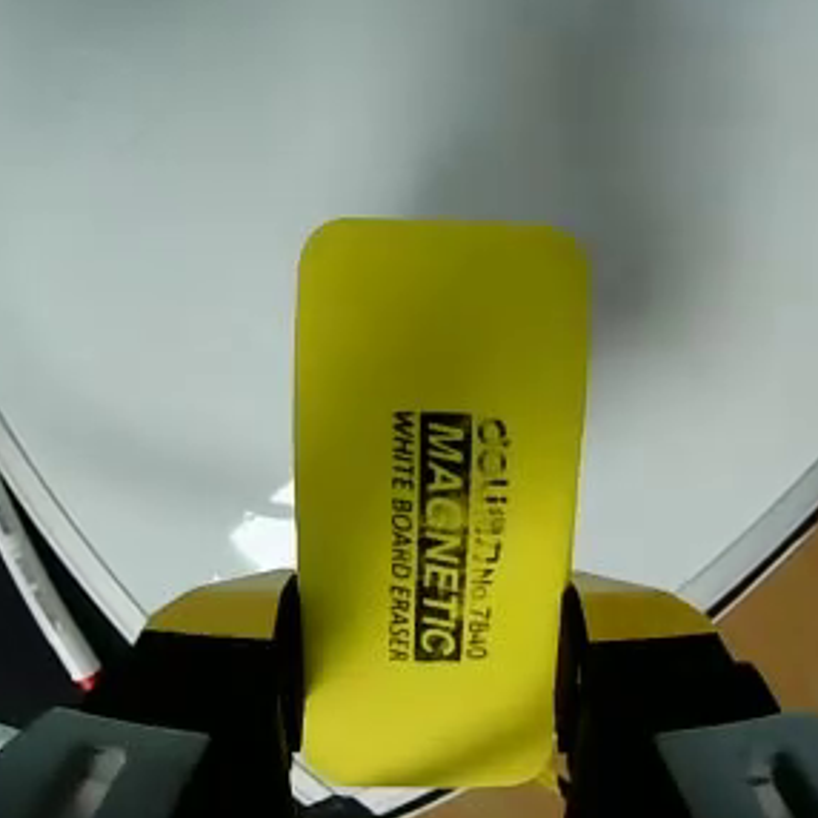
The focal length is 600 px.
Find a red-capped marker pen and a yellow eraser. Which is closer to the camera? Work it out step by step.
Red-capped marker pen: at (30, 576), depth ≈ 19.4 cm
Yellow eraser: at (436, 327), depth ≈ 9.2 cm
Depths: 9.2 < 19.4
Closer: yellow eraser
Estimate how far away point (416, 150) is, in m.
0.196
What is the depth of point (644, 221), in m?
0.197
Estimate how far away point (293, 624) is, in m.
0.088
